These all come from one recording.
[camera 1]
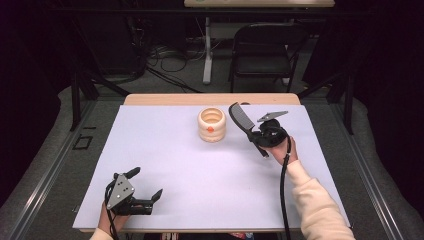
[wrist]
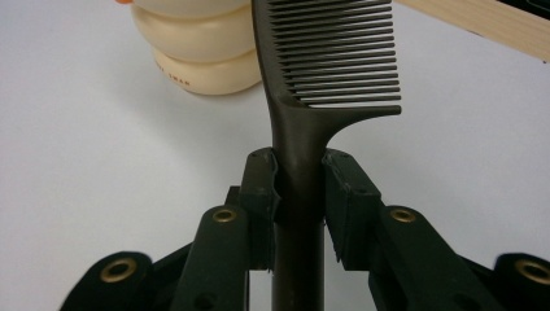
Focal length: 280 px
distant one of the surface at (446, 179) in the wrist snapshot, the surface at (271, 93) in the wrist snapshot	The surface at (446, 179) in the wrist snapshot
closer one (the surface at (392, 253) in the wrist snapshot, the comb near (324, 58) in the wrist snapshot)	The surface at (392, 253) in the wrist snapshot
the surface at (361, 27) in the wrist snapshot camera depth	9.8 cm
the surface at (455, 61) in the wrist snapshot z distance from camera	21.8 cm
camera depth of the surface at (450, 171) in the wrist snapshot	17.7 cm
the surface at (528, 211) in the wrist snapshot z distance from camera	16.4 cm
